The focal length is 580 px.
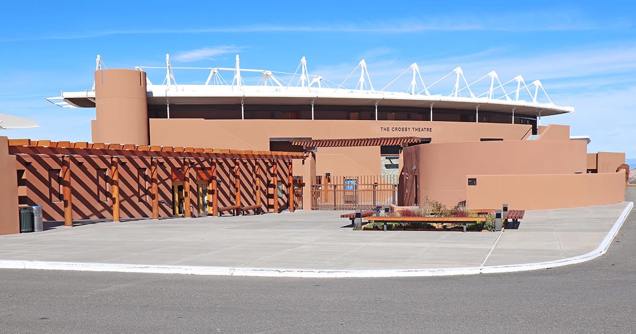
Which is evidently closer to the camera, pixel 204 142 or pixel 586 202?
pixel 586 202

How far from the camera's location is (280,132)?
48844 mm

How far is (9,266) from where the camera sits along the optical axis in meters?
12.1

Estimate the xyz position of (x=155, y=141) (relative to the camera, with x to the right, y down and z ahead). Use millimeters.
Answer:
(-13003, -2058, 46812)

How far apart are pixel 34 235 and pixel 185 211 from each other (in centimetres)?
1042

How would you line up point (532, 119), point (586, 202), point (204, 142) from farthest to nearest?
point (532, 119), point (204, 142), point (586, 202)

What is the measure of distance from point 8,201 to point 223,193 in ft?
50.6

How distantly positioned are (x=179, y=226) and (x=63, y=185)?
4.93 m

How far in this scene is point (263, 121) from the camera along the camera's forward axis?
48.6 m

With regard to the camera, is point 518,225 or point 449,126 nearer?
point 518,225

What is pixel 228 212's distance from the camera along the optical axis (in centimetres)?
3534

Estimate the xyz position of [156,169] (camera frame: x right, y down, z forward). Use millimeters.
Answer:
(-7520, 111, 27250)

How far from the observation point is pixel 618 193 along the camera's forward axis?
2886cm

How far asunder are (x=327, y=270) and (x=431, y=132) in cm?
4475

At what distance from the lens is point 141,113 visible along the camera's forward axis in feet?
149

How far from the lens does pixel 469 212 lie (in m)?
19.8

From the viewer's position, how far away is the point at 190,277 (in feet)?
35.0

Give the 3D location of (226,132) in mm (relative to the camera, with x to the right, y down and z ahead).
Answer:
(-7005, -2619, 44812)

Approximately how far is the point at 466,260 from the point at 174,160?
2299 cm

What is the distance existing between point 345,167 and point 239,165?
14765mm

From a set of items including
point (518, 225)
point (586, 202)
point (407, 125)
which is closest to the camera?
point (518, 225)

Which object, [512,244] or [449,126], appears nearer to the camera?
[512,244]

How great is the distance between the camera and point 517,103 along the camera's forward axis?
61.5 meters
